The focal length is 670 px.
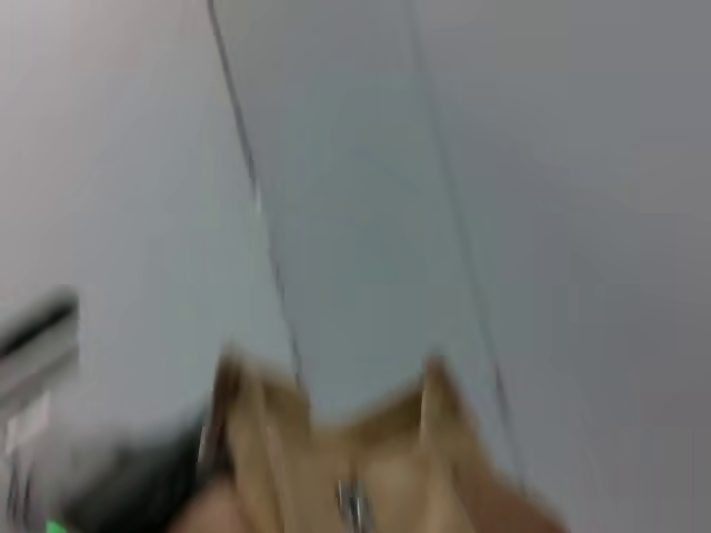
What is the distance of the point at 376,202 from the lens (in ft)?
2.609

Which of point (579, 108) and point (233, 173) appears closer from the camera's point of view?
point (579, 108)

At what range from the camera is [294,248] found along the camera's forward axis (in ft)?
3.051

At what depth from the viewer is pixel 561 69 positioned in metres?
0.573

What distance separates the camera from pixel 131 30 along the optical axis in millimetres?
910

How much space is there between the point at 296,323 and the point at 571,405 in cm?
43.3

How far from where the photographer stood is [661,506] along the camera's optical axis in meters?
0.586

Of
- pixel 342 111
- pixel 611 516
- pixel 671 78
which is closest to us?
pixel 671 78

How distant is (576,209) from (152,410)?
57.8cm

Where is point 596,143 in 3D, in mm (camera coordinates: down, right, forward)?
(-104, 194, 563)

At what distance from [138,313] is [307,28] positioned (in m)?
0.419

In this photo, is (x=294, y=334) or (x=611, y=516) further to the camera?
(x=294, y=334)

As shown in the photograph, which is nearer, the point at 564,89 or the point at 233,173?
the point at 564,89

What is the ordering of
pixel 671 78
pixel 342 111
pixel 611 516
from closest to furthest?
1. pixel 671 78
2. pixel 611 516
3. pixel 342 111

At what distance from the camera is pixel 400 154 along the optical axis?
0.751 metres

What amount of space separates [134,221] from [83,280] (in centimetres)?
10.0

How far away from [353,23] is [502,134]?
246 mm

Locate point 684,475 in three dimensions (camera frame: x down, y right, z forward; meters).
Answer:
(0.173, 0.268, 0.565)

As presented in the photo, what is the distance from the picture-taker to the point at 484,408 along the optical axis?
0.714 metres

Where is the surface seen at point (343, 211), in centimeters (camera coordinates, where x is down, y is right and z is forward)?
(-7.1, -2.4, 84.1)

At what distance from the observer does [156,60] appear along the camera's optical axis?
3.037 feet

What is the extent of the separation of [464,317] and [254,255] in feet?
1.216

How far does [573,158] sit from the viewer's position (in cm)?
58.2
